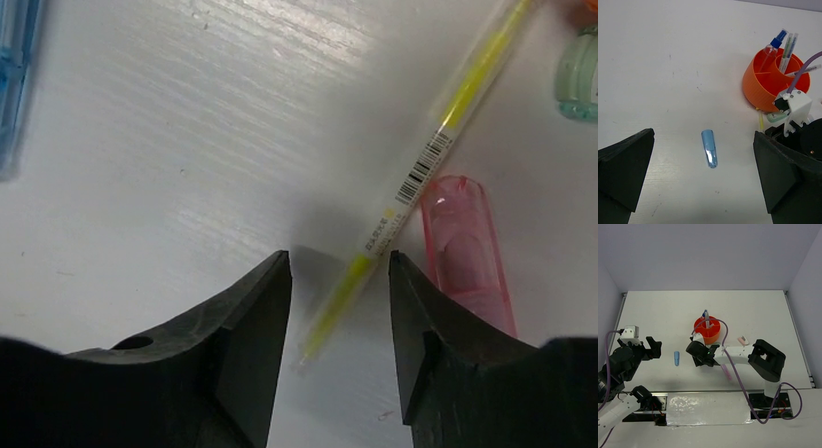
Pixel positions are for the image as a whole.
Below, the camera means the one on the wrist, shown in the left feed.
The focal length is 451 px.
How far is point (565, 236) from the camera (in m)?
0.149
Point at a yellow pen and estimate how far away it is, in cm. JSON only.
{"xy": [438, 151], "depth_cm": 14.4}
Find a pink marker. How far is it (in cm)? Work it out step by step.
Location: (472, 254)
Edges: (427, 268), (499, 252)
Apparent size = √((499 − 427)² + (268 − 252)²) = 74 px
Actual size ≈ 2.4 cm
Distance from the camera = focal length × actual size / apparent size = 451 × 2.4 / 74 = 14.6 cm
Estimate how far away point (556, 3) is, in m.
0.131
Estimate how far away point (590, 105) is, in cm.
12.8
